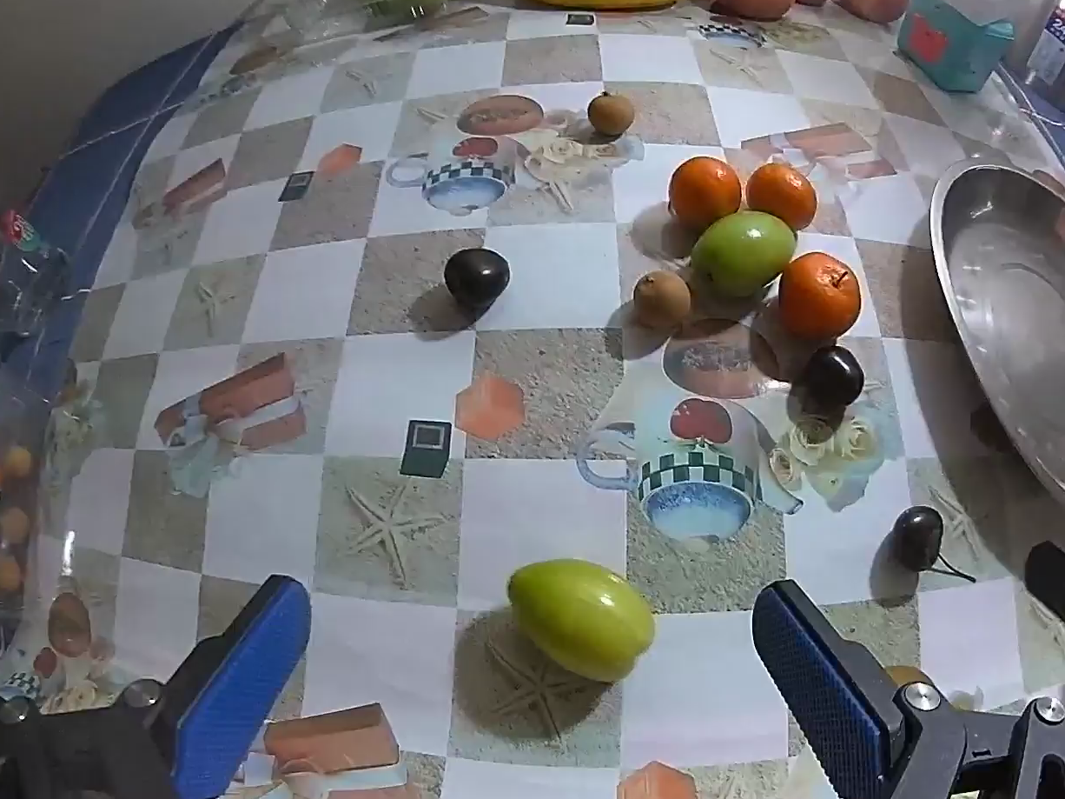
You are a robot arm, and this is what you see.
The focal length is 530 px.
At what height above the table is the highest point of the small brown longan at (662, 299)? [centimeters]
2.1 cm
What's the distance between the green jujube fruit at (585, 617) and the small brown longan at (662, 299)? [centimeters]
13.1 cm
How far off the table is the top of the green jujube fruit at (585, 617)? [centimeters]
3.5 cm
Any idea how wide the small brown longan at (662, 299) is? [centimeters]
2.5 cm
